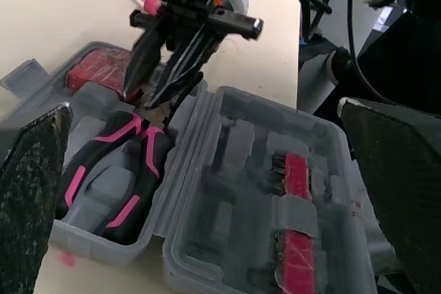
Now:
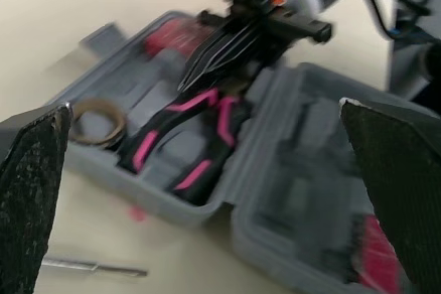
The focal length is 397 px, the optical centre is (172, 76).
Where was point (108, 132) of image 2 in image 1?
hidden
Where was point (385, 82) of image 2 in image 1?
[296, 98]
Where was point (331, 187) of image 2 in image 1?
[253, 207]
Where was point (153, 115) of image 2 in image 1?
[78, 151]
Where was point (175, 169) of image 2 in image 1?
[105, 207]
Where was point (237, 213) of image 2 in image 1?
[167, 246]
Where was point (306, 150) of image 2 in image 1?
[229, 173]
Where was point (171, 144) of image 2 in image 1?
[99, 181]
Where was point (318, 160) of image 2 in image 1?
[240, 182]
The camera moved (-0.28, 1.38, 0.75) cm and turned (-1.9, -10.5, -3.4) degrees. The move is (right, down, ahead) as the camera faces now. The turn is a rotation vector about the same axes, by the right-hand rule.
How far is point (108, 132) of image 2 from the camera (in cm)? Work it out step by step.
Same point in image 1: hidden, so can't triangulate
Depth by eye ≈ 24.4 cm
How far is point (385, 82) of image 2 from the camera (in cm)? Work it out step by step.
Same point in image 1: (296, 98)
Lens distortion: small
With the camera's turn undone = (296, 98) rotated by (1.9, 10.5, 3.4) degrees = (380, 96)
Shift in y = 96 - 82 = 14 px
Pixels from centre = 96 - 76 = 20 px
Depth = (focal length * move down - pixels from centre * move ahead) / shift = (397 * 1.38 - 20 * 0.75) / 14 = (547.86 - 15) / 14 = 532.86 / 14 = 38.1 cm
